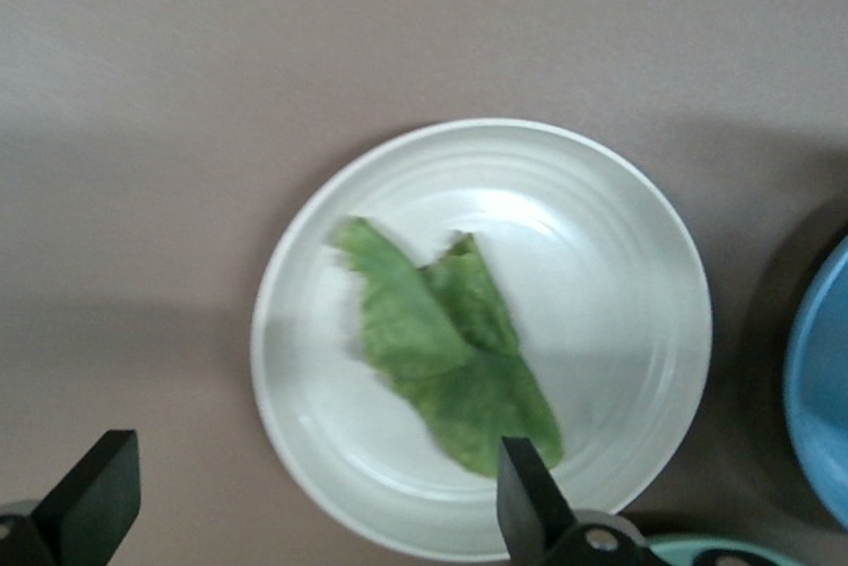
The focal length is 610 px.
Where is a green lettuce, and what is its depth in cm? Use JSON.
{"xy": [438, 336], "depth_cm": 25.7}
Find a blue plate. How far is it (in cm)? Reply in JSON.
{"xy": [820, 376], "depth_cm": 28.0}
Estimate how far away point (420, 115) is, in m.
0.27
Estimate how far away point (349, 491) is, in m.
0.27
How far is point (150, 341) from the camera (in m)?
0.28
